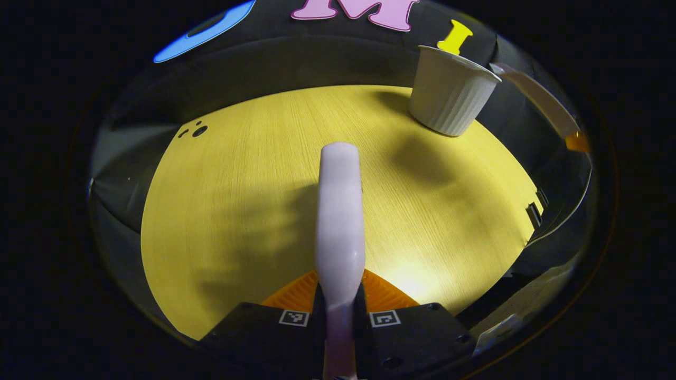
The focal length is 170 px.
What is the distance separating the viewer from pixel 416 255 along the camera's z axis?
18.8cm

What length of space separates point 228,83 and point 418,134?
51.5 centimetres

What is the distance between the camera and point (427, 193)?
238mm

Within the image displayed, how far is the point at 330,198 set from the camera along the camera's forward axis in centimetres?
12.1

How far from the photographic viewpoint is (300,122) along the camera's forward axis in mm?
318

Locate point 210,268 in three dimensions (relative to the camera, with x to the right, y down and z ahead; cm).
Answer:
(-17.5, 11.7, 16.2)

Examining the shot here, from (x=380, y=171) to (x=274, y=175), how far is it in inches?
6.45

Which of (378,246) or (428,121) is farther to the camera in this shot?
(428,121)

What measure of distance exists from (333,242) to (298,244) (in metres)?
0.103

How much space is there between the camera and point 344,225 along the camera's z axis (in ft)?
0.364

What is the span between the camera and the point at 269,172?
9.74 inches

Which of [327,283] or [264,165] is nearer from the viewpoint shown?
[327,283]

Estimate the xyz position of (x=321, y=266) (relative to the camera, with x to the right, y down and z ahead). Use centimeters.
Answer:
(-1.1, 5.5, 10.3)

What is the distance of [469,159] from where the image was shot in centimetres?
29.0

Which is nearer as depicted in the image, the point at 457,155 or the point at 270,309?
the point at 270,309

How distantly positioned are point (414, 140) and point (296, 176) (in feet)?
0.803

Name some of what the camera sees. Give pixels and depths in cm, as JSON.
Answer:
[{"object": "desktop", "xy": [237, 211], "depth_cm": 21.1}]

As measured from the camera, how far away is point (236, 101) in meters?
0.373
